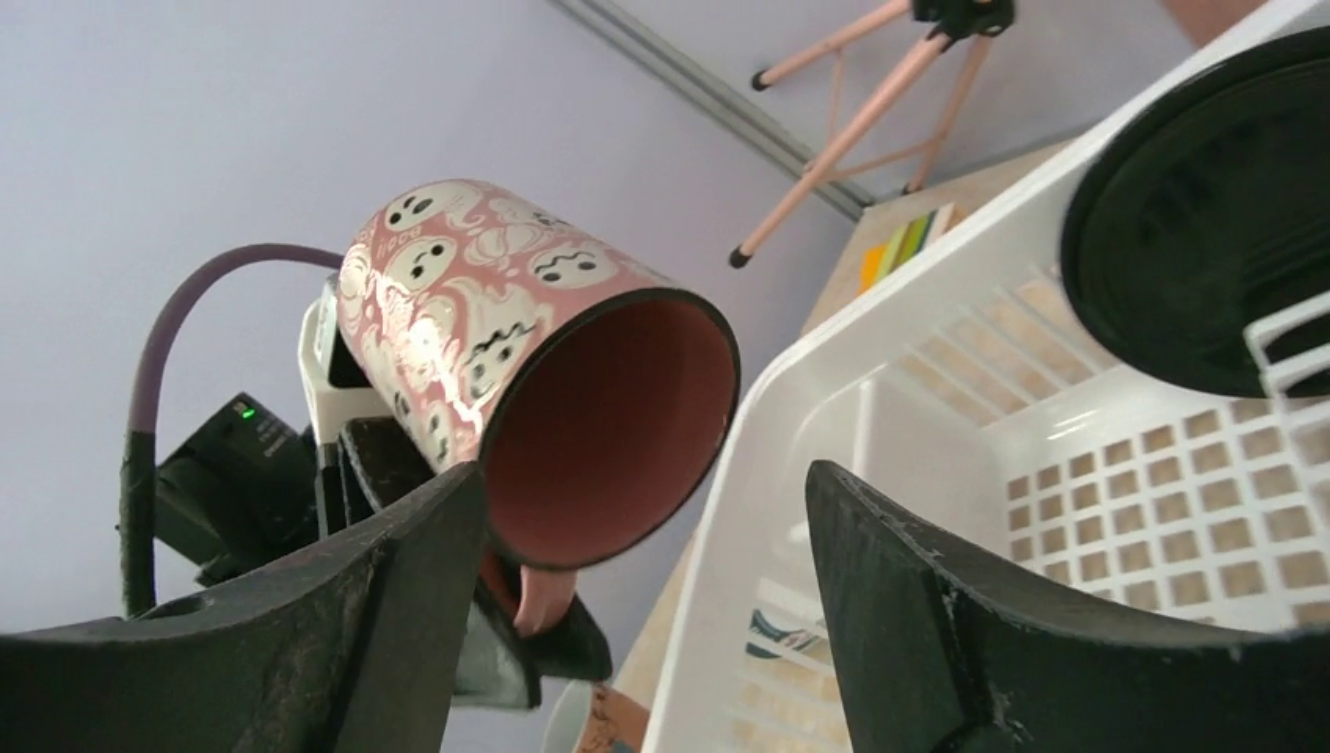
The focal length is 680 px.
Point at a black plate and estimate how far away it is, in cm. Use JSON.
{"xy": [1199, 212], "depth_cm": 26.8}
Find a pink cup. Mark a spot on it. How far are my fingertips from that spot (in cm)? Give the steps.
Where the fingertips would meet: pixel (647, 475), depth ≈ 14.9 cm
Pink cup: pixel (588, 422), depth ≈ 20.9 cm
Ahead = object depth − fingertip depth = 20.9 − 14.9 = 6.0 cm
Right of the fingertips ≈ -2.0 cm
Down from the fingertips ≈ -0.8 cm
Distance = √(ahead² + right² + down²) = √(6.0² + (-2.0)² + (-0.8)²) = 6.4 cm
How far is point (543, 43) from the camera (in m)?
0.76
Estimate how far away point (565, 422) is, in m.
0.21
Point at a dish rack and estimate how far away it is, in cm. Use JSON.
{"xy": [1133, 482], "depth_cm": 33.5}
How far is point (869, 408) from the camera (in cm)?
39.5
